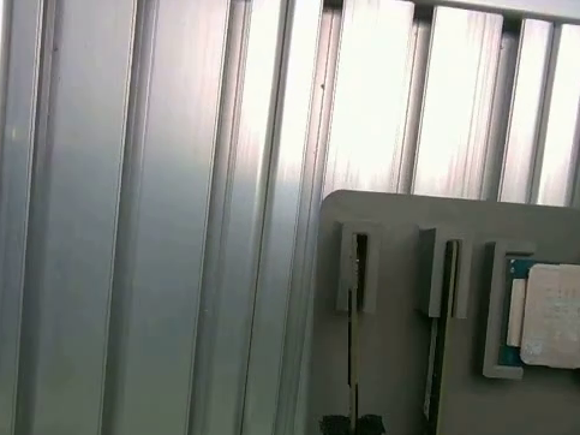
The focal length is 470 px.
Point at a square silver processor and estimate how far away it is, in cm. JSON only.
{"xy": [570, 299], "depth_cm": 19.6}
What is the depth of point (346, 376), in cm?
20.9
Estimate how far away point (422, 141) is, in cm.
21.0
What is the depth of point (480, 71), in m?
0.209
